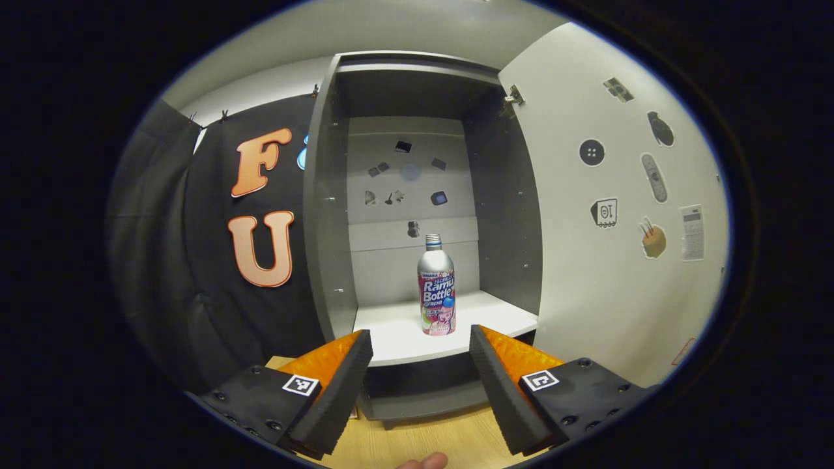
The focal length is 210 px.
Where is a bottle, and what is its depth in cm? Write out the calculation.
Position in the image: (435, 268)
Edges: (418, 285), (454, 283)
Apparent size = sqrt((454 - 418)^2 + (285 - 283)^2) = 36 px
Physical size ≈ 5.9 cm
Depth = focal length * physical size / apparent size = 210 * 5.9 / 36 = 34.4 cm
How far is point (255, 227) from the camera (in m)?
0.62
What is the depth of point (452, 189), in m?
0.59
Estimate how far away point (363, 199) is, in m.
0.53
